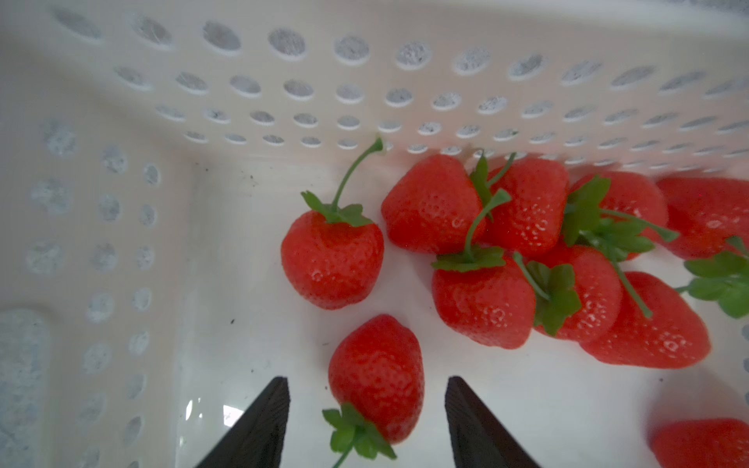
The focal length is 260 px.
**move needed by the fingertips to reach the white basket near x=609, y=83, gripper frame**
67 mm right, then 91 mm up, then 20 mm forward

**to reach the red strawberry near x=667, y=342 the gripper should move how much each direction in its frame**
118 mm right, then 8 mm up, then 12 mm forward

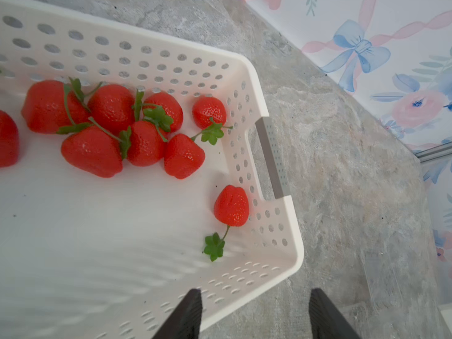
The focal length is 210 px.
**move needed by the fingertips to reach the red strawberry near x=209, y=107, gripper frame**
54 mm left, then 50 mm up, then 182 mm forward

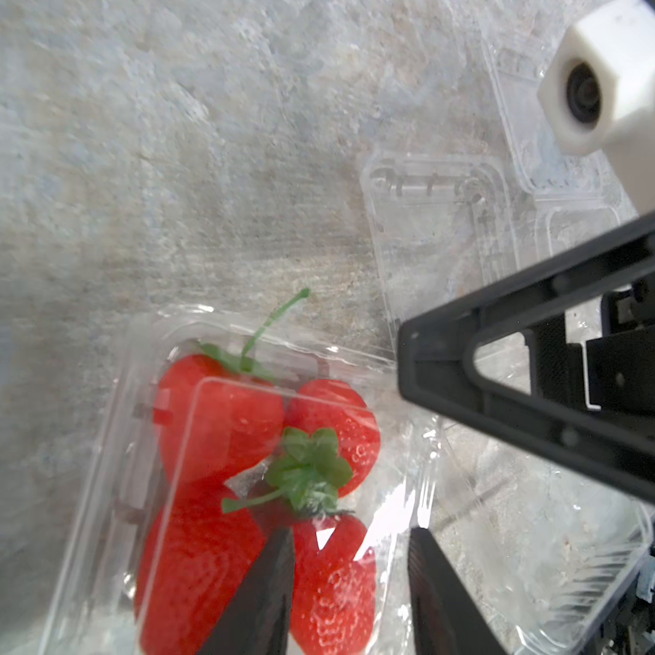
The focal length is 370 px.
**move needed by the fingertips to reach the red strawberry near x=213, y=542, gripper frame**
39 mm left, then 6 mm down, then 4 mm forward

